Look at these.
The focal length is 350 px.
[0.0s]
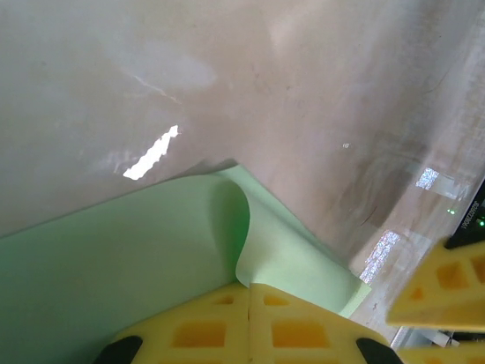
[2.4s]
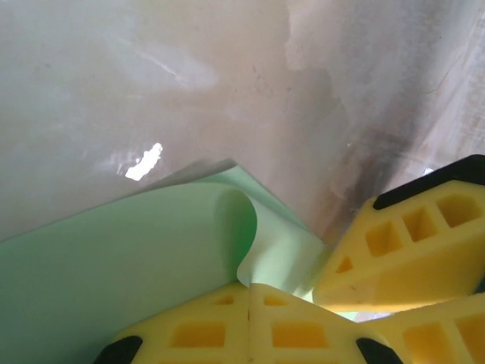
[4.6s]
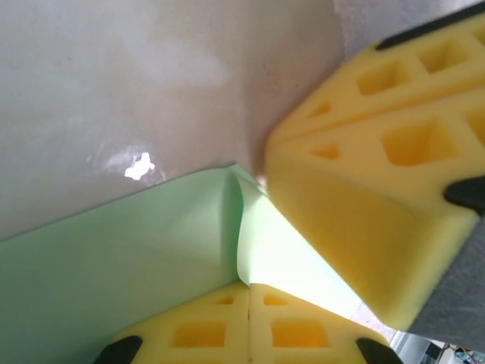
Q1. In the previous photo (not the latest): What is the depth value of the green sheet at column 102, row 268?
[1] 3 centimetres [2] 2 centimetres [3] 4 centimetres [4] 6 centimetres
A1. [4] 6 centimetres

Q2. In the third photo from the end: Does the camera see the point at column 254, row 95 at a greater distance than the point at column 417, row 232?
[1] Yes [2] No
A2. [2] No

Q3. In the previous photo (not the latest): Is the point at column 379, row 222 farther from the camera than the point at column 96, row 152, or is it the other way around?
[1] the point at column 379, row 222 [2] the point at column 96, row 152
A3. [1] the point at column 379, row 222

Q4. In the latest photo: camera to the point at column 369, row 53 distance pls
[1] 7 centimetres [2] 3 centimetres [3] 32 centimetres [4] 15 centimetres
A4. [1] 7 centimetres

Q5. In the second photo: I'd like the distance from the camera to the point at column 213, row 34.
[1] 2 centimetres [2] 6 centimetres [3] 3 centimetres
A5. [2] 6 centimetres

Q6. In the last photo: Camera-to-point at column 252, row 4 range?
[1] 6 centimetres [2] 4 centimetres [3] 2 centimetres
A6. [1] 6 centimetres

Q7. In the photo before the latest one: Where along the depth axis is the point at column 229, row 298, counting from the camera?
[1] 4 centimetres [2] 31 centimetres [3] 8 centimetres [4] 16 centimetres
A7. [3] 8 centimetres

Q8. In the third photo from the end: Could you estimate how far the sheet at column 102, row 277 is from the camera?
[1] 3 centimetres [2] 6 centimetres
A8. [2] 6 centimetres

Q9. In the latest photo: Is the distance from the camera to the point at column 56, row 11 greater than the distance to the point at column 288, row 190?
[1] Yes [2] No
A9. [2] No

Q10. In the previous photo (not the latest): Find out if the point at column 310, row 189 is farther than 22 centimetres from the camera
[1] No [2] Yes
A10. [1] No

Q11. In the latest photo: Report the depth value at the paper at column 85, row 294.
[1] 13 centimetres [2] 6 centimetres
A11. [2] 6 centimetres

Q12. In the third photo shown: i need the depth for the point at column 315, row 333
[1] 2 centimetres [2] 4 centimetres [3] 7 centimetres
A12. [3] 7 centimetres

